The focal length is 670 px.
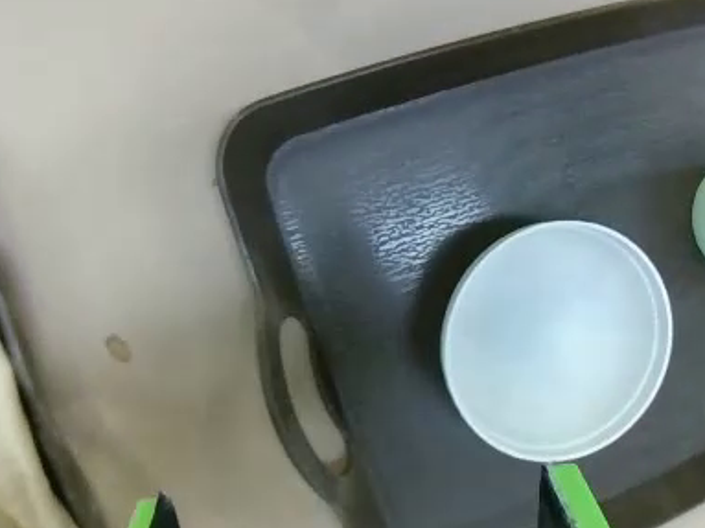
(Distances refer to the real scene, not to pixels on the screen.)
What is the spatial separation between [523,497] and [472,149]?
0.644ft

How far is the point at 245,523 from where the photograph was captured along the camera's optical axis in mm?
346

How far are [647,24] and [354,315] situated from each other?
22.5 cm

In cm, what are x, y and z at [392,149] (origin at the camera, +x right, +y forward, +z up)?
(2.0, 33.1, 5.7)

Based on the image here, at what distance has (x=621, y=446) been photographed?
35.8cm

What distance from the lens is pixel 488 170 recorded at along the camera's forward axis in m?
0.335

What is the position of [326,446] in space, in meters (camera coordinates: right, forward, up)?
(-0.015, 0.345, -0.096)

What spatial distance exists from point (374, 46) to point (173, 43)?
0.102 metres

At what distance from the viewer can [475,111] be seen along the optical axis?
0.332 metres

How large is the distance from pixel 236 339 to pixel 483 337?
125 millimetres

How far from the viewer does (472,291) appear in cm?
31.2

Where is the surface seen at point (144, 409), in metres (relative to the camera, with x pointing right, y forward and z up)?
(-0.110, 0.335, -0.076)

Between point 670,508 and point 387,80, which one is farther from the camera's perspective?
point 670,508

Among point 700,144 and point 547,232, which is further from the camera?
point 700,144

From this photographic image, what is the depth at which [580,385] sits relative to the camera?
1.036 feet

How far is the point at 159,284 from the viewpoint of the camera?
12.97 inches

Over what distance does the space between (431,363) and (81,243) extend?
191 mm

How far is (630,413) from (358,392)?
0.453 ft

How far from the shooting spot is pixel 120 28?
31.5 cm

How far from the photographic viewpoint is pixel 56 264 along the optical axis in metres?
0.323

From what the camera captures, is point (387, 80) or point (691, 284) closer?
point (387, 80)
